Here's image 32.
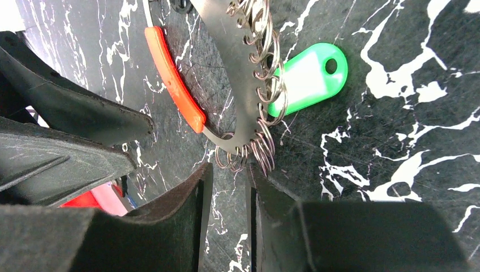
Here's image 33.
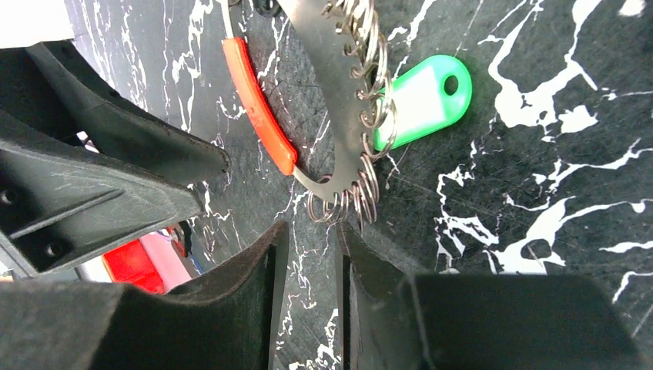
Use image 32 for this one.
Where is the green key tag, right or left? right
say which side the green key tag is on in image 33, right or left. right
